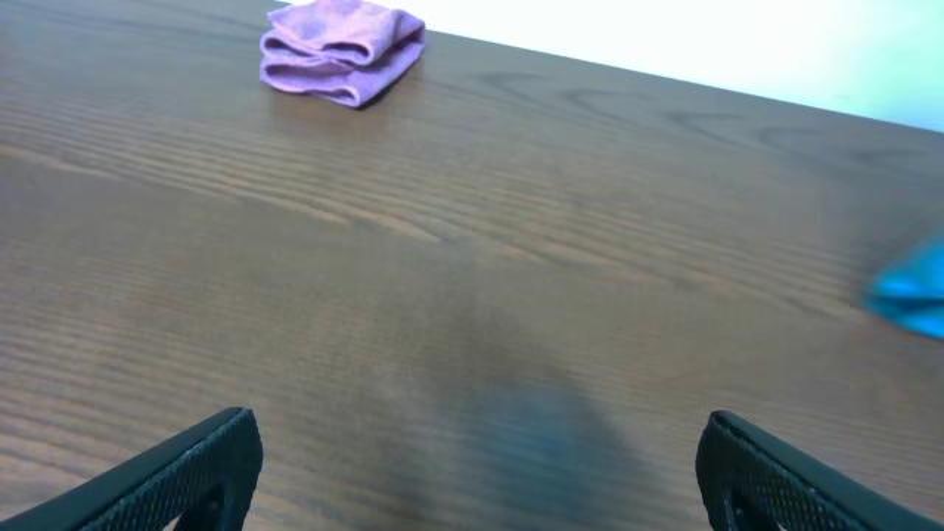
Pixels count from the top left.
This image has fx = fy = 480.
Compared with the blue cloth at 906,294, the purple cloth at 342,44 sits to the left in the photo.
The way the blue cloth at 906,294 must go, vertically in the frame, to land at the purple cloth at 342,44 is up.
